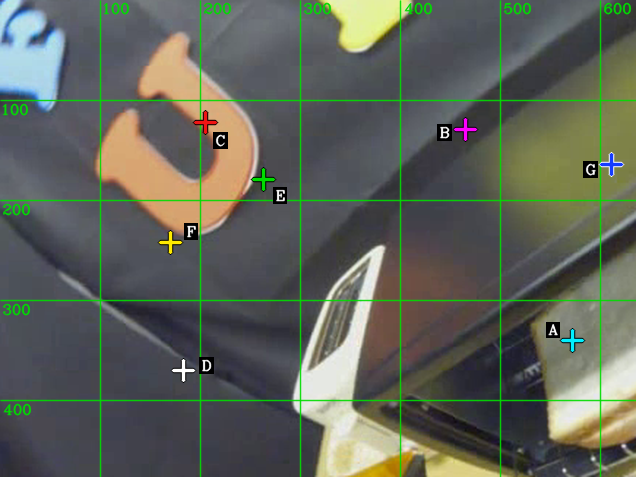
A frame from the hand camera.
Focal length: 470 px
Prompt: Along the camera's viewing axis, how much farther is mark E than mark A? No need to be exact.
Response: 461 mm.

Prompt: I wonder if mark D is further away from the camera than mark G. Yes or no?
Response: yes

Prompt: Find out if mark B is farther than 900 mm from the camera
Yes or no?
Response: no

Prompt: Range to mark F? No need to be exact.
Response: Around 795 mm.

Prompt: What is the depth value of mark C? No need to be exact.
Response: Approximately 690 mm.

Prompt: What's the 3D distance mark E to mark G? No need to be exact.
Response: Close to 559 mm.

